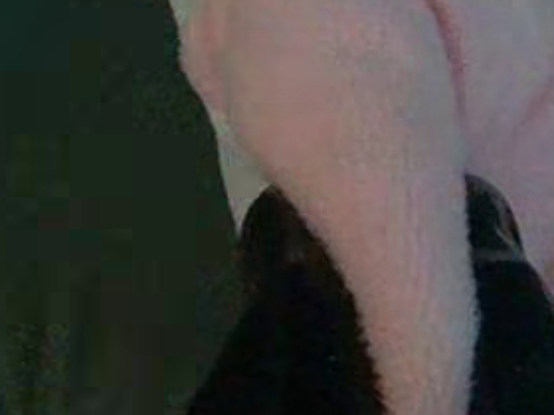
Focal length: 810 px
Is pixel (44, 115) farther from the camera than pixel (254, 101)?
Yes

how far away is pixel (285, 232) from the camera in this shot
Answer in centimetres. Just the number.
6.9

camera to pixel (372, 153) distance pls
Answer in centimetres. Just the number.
6.7

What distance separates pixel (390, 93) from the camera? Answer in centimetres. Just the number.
7.0

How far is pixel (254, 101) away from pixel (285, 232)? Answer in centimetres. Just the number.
1.6

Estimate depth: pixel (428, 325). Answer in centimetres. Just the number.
6.1

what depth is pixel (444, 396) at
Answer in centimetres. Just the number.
6.0

